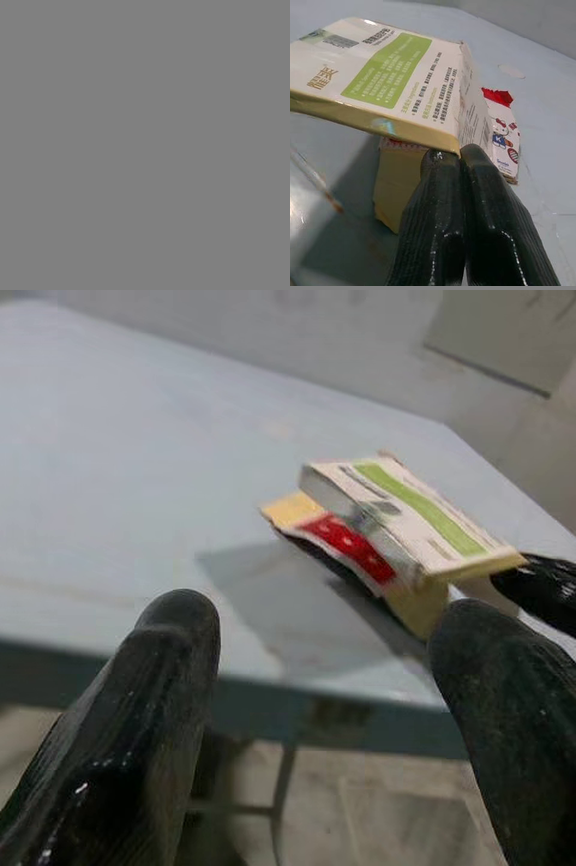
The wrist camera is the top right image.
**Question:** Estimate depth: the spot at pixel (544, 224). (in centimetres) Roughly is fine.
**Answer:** approx. 15 centimetres

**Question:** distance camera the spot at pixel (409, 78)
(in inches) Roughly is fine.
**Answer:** approx. 5 inches

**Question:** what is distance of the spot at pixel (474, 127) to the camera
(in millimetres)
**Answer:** approx. 139 millimetres

